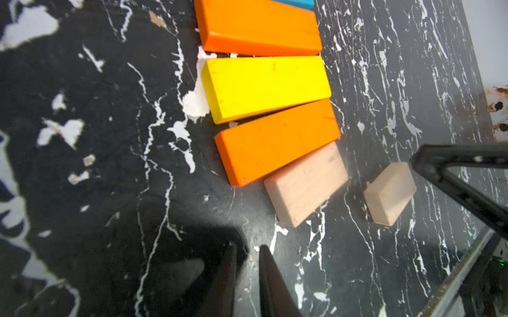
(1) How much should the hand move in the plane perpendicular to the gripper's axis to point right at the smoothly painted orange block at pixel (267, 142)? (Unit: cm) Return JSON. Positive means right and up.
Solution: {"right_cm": 1.0, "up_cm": 4.9}
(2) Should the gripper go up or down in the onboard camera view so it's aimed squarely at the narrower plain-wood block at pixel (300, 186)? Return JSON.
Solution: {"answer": "up"}
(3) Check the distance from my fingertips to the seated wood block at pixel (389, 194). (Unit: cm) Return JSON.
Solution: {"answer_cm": 13.1}
